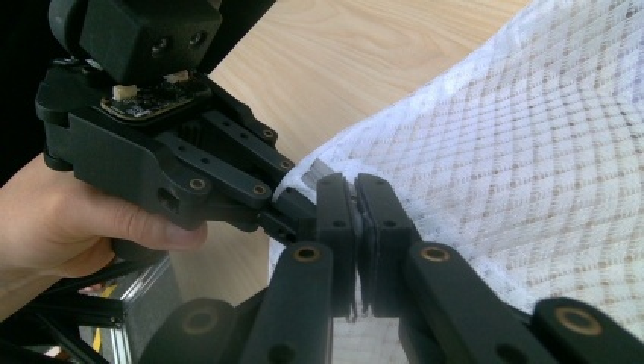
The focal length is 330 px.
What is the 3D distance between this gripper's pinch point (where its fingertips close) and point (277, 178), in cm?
2.6

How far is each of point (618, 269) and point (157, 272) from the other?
153.4 centimetres

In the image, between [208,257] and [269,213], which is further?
[208,257]

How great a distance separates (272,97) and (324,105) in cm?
6.8

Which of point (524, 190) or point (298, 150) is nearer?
point (524, 190)

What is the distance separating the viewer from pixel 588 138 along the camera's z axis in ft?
0.46

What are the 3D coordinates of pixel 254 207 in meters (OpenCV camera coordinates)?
(-0.021, 0.008, 0.103)

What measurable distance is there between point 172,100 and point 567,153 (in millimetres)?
160

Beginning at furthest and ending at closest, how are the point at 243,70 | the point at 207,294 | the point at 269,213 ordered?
1. the point at 243,70
2. the point at 207,294
3. the point at 269,213

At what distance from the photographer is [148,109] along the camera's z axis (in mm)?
101

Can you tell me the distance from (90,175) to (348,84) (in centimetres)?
19.8

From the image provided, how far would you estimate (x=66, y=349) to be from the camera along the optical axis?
115.2 cm

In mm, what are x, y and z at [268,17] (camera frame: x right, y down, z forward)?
(-62, -190, 380)

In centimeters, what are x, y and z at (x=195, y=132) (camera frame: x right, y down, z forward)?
(-4.7, -1.8, 12.2)

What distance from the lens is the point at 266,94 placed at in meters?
0.32

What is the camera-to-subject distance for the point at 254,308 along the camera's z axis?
6.3 cm

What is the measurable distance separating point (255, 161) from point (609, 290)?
13.9cm

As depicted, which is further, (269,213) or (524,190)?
(524,190)

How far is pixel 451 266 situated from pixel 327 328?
2.9cm

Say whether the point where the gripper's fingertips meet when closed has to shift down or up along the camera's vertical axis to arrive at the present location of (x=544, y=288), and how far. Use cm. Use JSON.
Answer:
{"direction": "down", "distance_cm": 3.6}

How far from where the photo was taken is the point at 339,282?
76 millimetres

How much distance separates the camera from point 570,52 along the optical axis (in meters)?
0.15

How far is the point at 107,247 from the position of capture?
161 millimetres

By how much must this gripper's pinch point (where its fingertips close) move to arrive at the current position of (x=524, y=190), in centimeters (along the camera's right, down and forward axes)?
(8.1, -0.3, 3.2)

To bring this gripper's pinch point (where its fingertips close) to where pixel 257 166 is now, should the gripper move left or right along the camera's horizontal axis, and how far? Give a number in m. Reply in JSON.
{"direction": "left", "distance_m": 0.032}

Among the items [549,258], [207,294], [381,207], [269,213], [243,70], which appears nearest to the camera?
[381,207]

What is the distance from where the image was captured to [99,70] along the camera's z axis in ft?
0.34
